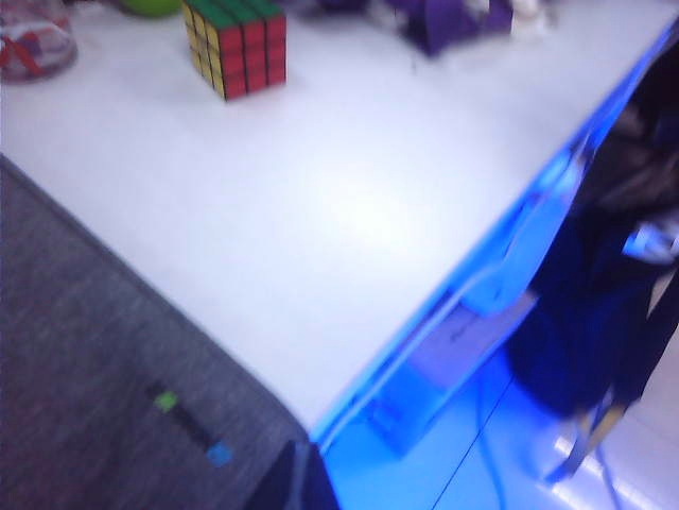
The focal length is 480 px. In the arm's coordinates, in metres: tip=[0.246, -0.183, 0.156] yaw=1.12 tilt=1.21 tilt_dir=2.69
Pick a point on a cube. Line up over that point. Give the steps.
Cube: pixel (237, 36)
Spot straight below the gripper: below the picture
Gap right in the picture ≈ -0.076 m
Gap up in the picture ≈ 0.317 m
Picture right, in the arm's axes = (cos(yaw), sin(yaw)) = (cos(1.12), sin(1.12)) = (0.436, 0.900)
Picture up, in the arm's axes = (-sin(yaw), cos(yaw)) = (-0.900, 0.436)
Move = gap right · picture right + gap up · picture up = -0.076 · (0.436, 0.900) + 0.317 · (-0.900, 0.436) = (-0.318, 0.070) m
Goal = tip + move = (0.246, -0.183) + (-0.318, 0.070) = (-0.072, -0.113) m
Distance to move = √((-0.318)² + 0.070²) = 0.326 m
Lined up to begin with (within 0.02 m)? 0.326 ≥ 0.02, so no
